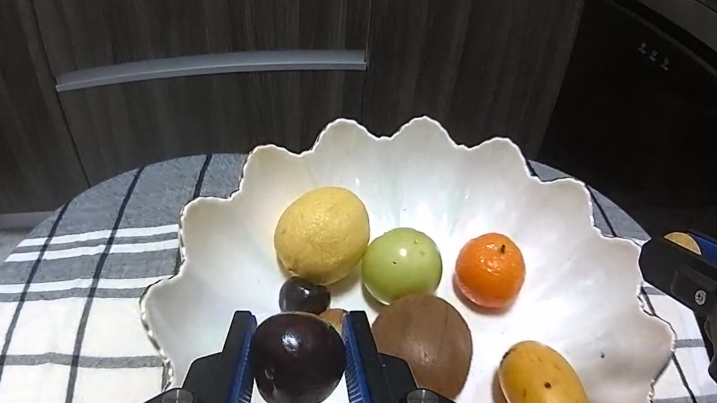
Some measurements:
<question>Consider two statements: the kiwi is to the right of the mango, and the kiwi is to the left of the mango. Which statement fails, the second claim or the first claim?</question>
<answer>the first claim</answer>
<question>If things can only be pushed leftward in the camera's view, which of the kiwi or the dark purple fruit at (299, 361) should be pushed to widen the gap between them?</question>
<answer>the dark purple fruit</answer>
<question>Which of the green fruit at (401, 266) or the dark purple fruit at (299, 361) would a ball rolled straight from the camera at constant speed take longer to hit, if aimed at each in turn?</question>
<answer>the green fruit</answer>
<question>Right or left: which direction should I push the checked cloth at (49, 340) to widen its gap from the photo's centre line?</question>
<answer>left</answer>
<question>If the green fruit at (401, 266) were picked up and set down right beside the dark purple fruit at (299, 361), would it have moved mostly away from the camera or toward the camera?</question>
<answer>toward the camera</answer>
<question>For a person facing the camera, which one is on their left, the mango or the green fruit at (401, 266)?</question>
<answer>the mango</answer>
